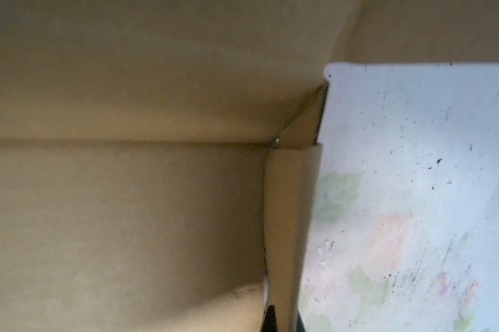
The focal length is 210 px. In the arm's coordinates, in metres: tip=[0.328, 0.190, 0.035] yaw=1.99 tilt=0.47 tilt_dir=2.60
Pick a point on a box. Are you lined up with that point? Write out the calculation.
Box: pixel (114, 177)
Where the gripper would land: (264, 286)
Error right in the picture ≈ -0.059 m
Error up in the picture ≈ 0.059 m
Picture right, in the arm's axes = (cos(yaw), sin(yaw)) = (cos(1.99), sin(1.99)) = (-0.407, 0.913)
Picture up, in the arm's axes = (-sin(yaw), cos(yaw)) = (-0.913, -0.407)
Move = error right · picture right + error up · picture up = -0.059 · (-0.407, 0.913) + 0.059 · (-0.913, -0.407) = (-0.030, -0.078) m
Goal = tip + move = (0.328, 0.190) + (-0.030, -0.078) = (0.298, 0.112) m
Length of the move = √((-0.030)² + (-0.078)²) = 0.084 m
Lined up (within 0.02 m)? 0.084 ≥ 0.02, so no
